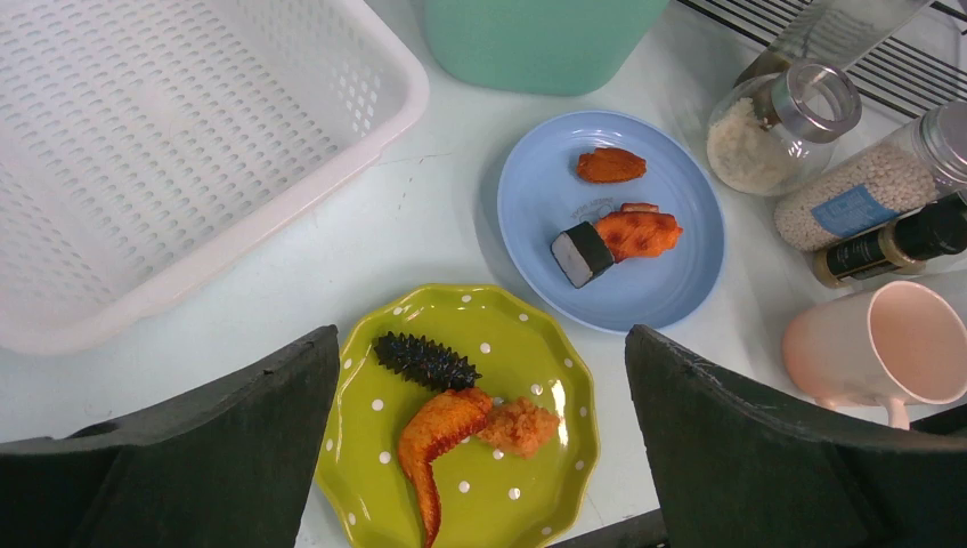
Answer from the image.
Input: Can you tell which is nearer the fingertips, the jar at (x=904, y=171) or the blue plate at (x=649, y=291)? Format: JSON
Output: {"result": "blue plate"}
Input: how far in front of the tool tip is the green plate at (x=518, y=505), along the approach
Measure in mm. No need to be exact. Format: JSON
Output: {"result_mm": 13}
Input: How far is the bottle at (x=921, y=236) from the end of the gripper fingers? Measure in mm. No need to be exact. Format: JSON
Output: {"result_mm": 399}
Input: Determine the left-right offset of the green plate at (x=518, y=505) from the fingertips. Measure in mm. No need to be exact. Format: JSON Use signs: + is left.
Output: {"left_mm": -23}
